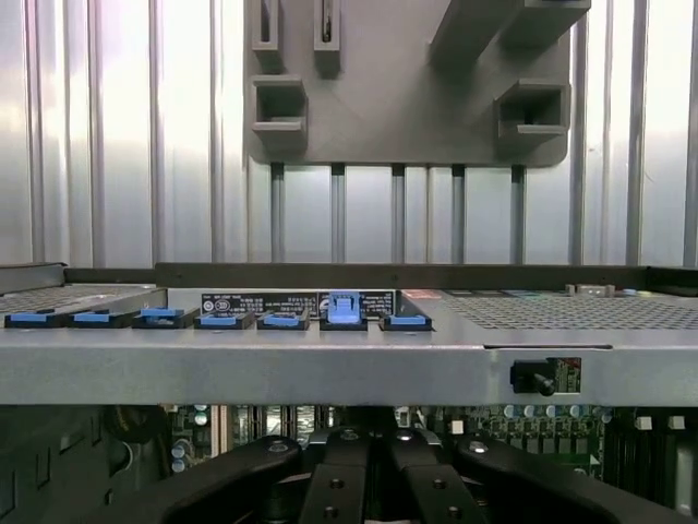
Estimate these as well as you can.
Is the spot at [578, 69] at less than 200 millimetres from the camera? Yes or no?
No.
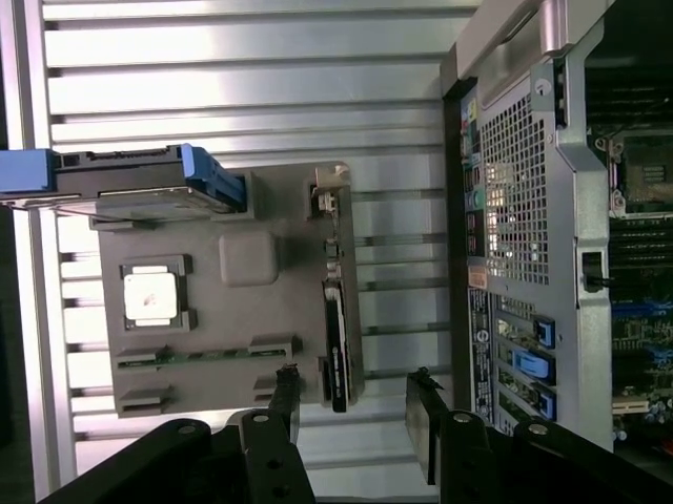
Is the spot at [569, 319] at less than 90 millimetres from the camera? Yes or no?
No.
